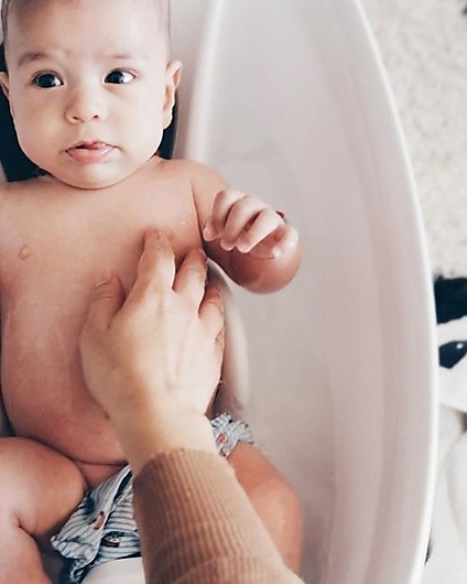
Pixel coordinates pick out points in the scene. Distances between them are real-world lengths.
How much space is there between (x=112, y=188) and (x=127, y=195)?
0.02 m

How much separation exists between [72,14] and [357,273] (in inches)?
13.4

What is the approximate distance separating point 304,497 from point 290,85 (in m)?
0.41

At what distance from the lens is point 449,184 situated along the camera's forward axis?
1293 millimetres

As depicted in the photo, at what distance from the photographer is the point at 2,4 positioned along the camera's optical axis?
95 cm

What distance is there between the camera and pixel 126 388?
2.21 ft

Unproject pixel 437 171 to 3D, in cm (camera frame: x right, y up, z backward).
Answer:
(25, 15, -130)

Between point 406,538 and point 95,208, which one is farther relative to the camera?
point 95,208

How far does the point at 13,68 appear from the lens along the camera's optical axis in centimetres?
91

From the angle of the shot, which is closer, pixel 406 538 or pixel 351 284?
pixel 406 538

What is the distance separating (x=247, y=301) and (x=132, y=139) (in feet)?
0.77

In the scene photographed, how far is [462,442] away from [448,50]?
0.54 meters

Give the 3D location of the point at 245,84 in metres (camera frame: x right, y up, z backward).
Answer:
(0.01, 0.22, -1.07)

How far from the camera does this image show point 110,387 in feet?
2.29

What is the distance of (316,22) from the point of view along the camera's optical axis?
1006 millimetres

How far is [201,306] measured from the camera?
838 millimetres

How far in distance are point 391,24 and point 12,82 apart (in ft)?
2.05

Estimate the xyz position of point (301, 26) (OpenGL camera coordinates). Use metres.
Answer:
(0.07, 0.26, -1.02)

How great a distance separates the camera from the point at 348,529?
86 centimetres

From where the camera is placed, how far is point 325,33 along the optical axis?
994 mm

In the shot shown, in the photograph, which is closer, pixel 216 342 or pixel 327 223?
pixel 216 342
